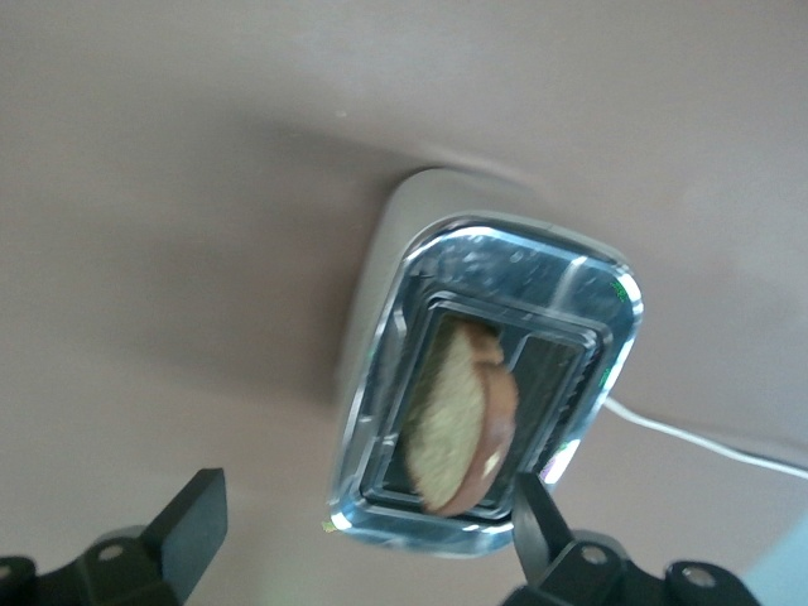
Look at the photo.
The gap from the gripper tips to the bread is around 11 centimetres.
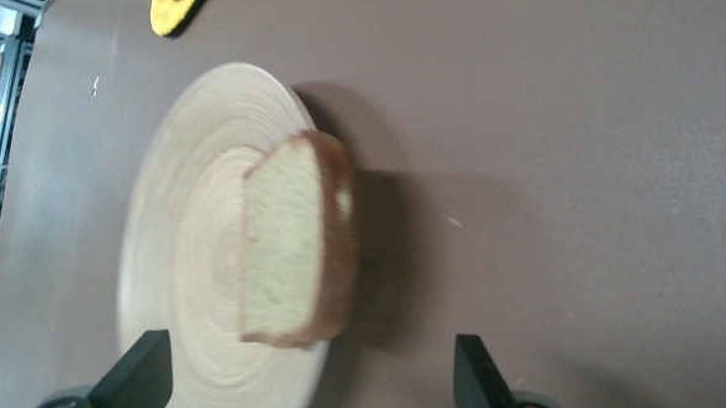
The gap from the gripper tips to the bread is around 7 centimetres.
